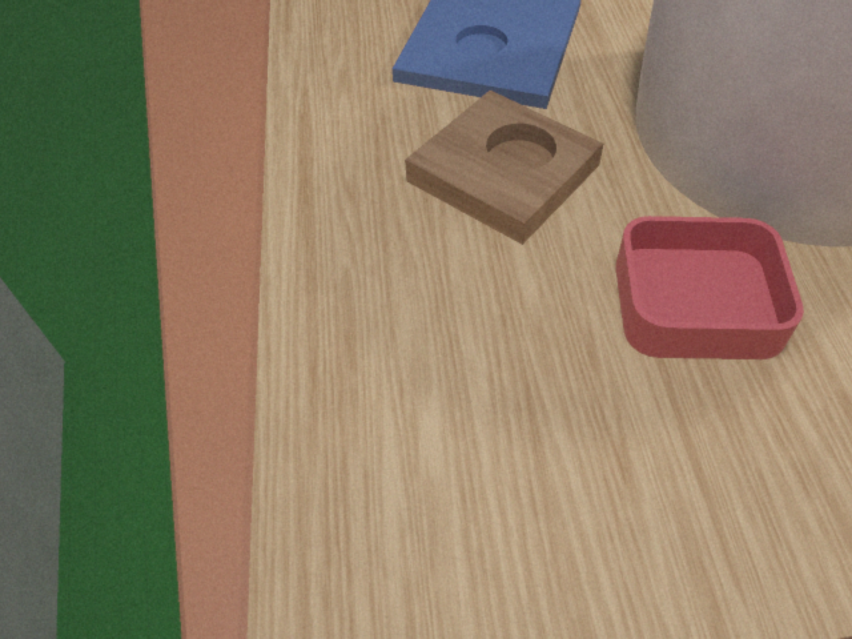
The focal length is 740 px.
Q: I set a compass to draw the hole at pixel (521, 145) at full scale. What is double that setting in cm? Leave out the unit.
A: 3.4
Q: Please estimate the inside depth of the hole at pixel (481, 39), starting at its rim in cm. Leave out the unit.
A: 0.6
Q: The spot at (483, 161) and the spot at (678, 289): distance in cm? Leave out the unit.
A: 10.8
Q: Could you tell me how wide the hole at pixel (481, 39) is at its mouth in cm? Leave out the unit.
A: 3.0
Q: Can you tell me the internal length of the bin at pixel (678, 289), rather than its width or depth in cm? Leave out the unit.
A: 6.2
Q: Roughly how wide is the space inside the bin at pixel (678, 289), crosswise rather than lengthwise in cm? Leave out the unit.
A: 5.5
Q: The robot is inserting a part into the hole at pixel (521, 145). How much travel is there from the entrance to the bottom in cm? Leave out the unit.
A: 1.1
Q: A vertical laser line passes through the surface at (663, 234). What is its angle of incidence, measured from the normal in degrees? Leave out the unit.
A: 90
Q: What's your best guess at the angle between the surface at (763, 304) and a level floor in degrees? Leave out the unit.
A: 0
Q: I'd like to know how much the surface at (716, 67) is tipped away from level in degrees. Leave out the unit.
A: 89
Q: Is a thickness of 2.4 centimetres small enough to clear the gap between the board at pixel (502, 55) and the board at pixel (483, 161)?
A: No
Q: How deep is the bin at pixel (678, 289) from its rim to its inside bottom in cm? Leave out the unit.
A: 1.8
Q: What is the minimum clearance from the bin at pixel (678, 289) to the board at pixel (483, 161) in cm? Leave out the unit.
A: 3.9
